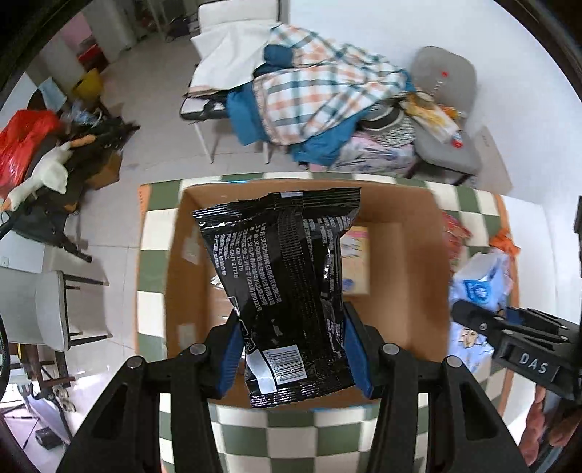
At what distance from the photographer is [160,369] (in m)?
0.063

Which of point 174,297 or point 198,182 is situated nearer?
point 174,297

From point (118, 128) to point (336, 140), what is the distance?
1.502 m

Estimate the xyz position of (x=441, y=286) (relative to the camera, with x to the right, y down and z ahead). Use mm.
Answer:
(190, 49, 237)

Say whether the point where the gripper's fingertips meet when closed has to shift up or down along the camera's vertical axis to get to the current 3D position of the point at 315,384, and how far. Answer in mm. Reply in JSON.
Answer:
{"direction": "down", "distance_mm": 41}

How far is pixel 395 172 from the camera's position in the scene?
0.967m

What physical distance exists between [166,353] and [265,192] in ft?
0.734

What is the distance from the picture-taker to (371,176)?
1.248ft

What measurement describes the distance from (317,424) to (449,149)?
1094mm

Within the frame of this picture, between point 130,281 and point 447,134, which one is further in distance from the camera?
point 130,281

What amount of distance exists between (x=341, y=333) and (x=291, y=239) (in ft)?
0.174

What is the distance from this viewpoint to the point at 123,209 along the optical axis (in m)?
1.113

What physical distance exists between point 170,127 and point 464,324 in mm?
1772

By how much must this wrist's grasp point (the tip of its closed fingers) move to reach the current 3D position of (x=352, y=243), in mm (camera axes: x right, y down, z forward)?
(79, -41, 158)

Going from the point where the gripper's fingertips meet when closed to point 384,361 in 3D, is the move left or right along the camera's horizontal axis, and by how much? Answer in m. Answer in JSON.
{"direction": "right", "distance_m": 0.033}

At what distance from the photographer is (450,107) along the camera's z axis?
731 millimetres

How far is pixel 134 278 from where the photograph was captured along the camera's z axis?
102.2 cm

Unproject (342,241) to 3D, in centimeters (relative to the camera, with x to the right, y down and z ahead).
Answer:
(6.4, -0.9, 28.7)

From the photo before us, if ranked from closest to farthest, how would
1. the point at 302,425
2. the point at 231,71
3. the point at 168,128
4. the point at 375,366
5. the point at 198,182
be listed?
the point at 375,366 < the point at 302,425 < the point at 198,182 < the point at 231,71 < the point at 168,128

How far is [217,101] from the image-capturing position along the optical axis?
0.763 meters

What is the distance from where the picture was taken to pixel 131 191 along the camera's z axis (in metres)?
1.140

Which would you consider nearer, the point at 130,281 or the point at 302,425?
the point at 302,425

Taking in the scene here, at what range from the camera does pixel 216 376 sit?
64 millimetres

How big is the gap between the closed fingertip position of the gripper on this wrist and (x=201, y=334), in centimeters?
22.7

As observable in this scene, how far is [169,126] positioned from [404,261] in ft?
5.516

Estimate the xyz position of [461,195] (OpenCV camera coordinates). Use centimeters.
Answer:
(36.9, -11.5, 37.7)

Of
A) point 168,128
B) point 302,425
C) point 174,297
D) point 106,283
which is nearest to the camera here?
point 174,297
